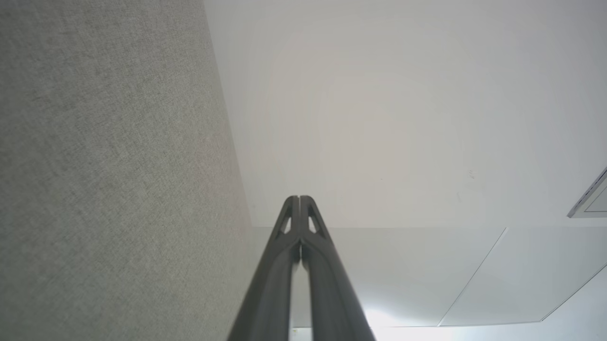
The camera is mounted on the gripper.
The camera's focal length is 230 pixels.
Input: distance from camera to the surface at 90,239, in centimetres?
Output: Approx. 14 centimetres.
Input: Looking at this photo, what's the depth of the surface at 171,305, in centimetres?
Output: Approx. 22 centimetres.
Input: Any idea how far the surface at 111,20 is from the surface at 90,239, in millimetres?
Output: Approx. 151 millimetres.
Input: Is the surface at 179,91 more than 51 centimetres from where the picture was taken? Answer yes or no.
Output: No.
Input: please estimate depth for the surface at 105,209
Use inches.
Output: Approx. 6 inches.
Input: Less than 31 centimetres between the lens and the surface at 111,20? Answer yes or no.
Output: Yes.
